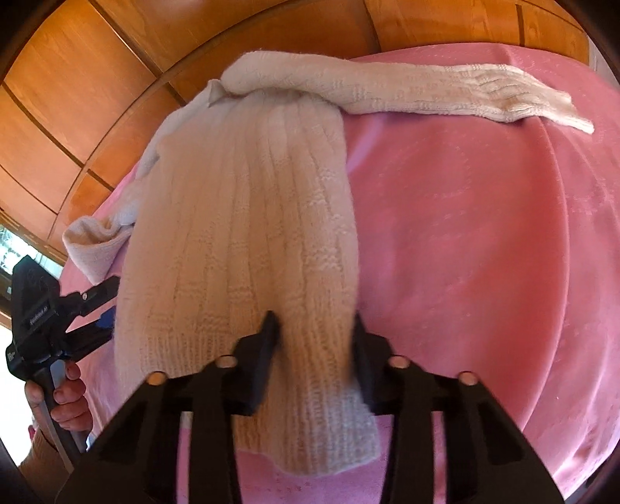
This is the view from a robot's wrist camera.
(1) I want to know how far the point at (380, 404) is from the camera.
Solution: 6.5 cm
(2) Measure the point at (352, 416) to the point at (247, 288), straight line.
Solution: 8.9 cm
(3) How far into the scene is the point at (299, 101), counting from the camera?
Solution: 20.6 cm
